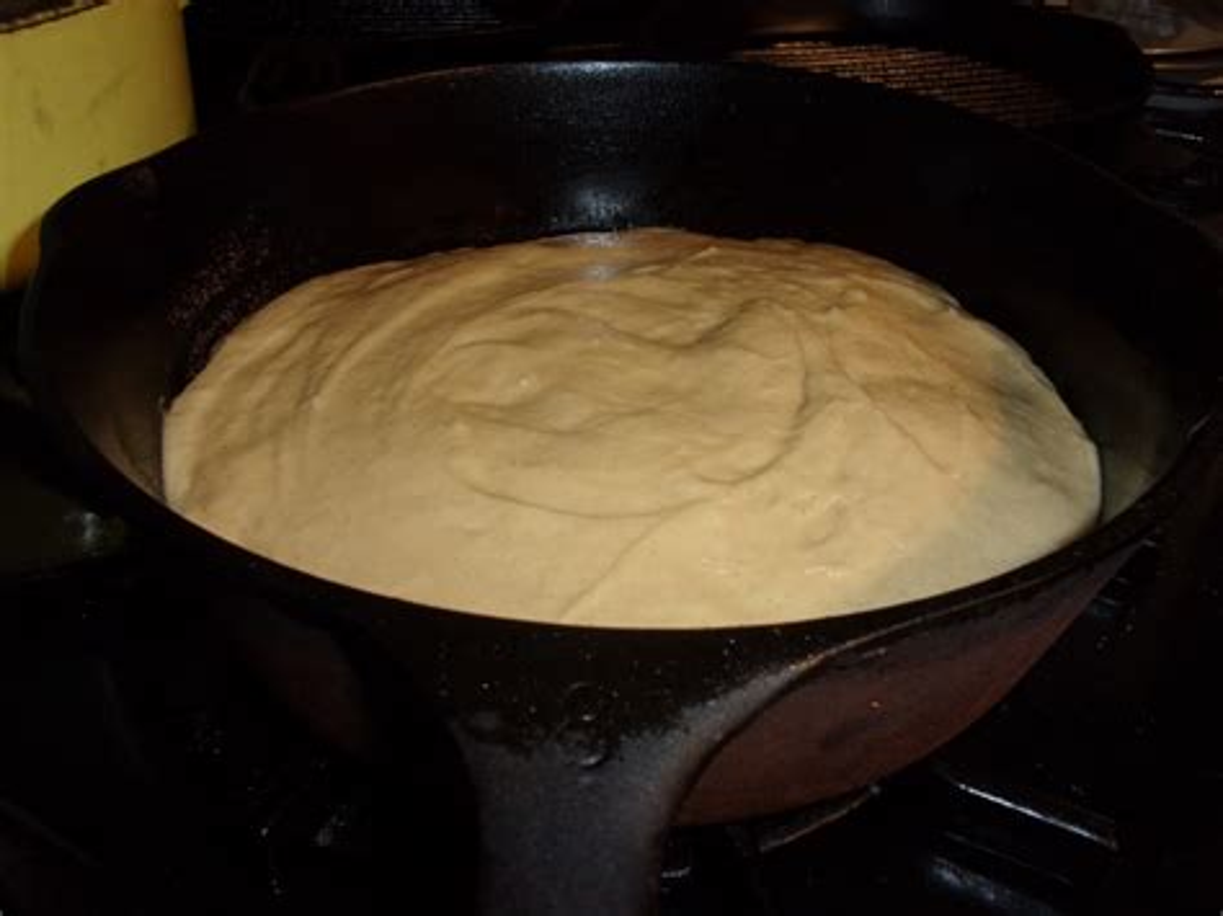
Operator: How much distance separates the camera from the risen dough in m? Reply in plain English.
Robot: Approximately 0.440 meters.
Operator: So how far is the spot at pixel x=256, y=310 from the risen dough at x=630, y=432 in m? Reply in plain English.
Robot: It comes to 0.129 meters.
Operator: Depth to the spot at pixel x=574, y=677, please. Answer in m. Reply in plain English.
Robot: The camera is 0.330 meters from the spot at pixel x=574, y=677.
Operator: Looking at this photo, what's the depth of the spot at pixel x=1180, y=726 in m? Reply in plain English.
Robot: That's 0.451 meters.
